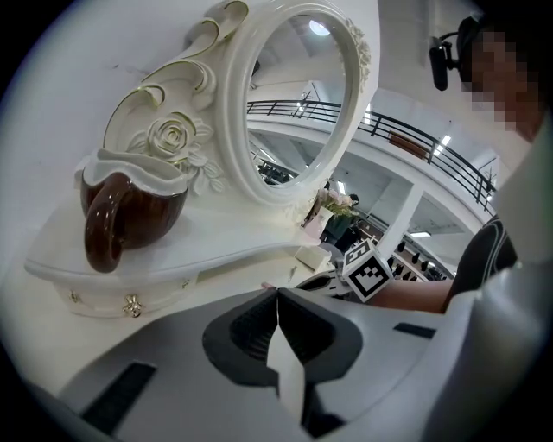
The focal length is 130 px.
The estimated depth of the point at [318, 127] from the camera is 8.5 feet.
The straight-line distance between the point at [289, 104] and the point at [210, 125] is 16.5 feet.
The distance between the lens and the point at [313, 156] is 11.2 feet.
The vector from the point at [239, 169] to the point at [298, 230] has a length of 1.2 feet.
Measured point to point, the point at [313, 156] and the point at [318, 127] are 3.0 feet apart.
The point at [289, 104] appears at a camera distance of 11.3 feet.
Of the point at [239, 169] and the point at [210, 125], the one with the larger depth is the point at [239, 169].
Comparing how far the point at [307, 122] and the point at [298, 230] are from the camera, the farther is the point at [307, 122].
